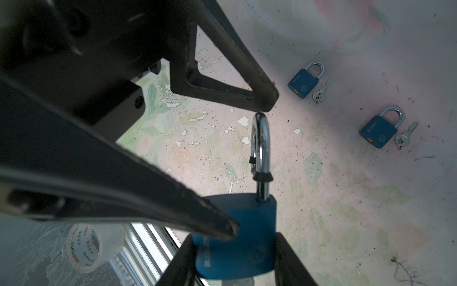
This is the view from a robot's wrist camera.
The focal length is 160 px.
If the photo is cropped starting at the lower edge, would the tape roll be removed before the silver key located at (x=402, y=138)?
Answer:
yes
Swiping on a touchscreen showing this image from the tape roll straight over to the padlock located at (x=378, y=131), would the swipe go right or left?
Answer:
right
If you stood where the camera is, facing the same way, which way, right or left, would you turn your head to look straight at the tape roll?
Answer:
left
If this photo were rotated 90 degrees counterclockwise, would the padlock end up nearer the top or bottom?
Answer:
top
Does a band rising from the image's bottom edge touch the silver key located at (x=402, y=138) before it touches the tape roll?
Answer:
no
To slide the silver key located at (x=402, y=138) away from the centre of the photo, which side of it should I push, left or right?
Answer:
left
